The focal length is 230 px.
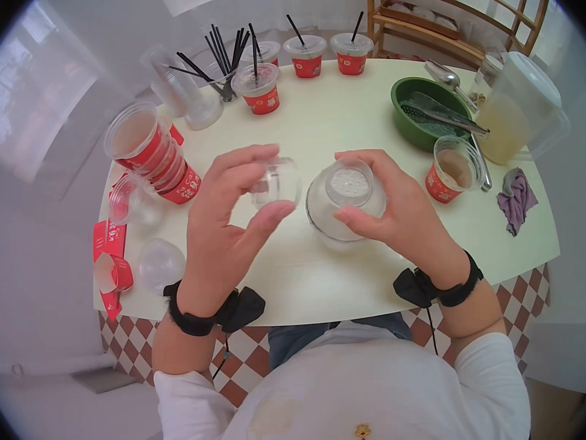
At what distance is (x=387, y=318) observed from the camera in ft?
1.468

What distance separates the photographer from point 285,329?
467 mm

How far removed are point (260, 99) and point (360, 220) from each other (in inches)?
14.00

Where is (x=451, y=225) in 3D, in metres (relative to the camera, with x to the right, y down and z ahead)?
(0.275, 0.007, 0.321)

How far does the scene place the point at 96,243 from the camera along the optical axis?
44.0cm

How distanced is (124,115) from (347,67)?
46.9 centimetres

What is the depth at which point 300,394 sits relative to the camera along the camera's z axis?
0.652 ft

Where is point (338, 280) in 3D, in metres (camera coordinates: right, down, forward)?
(0.071, 0.093, 0.334)

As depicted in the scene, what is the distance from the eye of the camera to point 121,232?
42.8 cm

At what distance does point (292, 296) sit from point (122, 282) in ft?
1.156

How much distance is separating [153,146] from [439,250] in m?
0.372

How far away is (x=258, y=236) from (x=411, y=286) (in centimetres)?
19.3

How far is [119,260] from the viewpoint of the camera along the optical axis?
1.230 ft

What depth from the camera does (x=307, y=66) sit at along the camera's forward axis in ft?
1.400

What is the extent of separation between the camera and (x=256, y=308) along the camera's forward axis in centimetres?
22.3

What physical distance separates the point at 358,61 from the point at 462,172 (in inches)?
13.36

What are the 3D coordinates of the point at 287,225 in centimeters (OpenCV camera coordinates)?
(-0.8, 0.8, 33.1)

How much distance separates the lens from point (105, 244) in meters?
0.434
